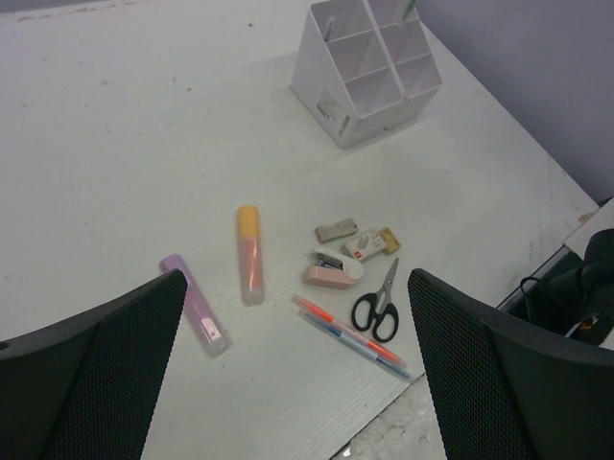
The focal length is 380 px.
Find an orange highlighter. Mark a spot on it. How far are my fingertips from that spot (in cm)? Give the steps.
Where the fingertips would meet: pixel (292, 294), depth ≈ 14.8 cm
Orange highlighter: pixel (250, 254), depth ≈ 42.9 cm
Forward = object depth - fingertip depth = 42.9 - 14.8 = 28.1 cm
Right of the fingertips ≈ -6.3 cm
Down from the fingertips ≈ 0.0 cm
Distance = √(forward² + right² + down²) = √(28.1² + (-6.3)² + 0.0²) = 28.8 cm
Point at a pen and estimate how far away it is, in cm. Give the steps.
Position in the image: (310, 307)
Opposite edges: (293, 297), (404, 366)
Size in the image = √((404 - 293)² + (366 - 297)²) = 131 px
Real size ≈ 15.1 cm
Distance = focal length · real size / size in the image = 380 · 15.1 / 131 = 43.8 cm
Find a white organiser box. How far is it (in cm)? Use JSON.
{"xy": [366, 77], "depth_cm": 51.5}
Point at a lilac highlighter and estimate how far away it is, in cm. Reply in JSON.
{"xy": [214, 337], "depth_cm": 38.4}
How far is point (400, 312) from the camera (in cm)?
46.2
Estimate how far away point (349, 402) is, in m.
0.40
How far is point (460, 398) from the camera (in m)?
0.10
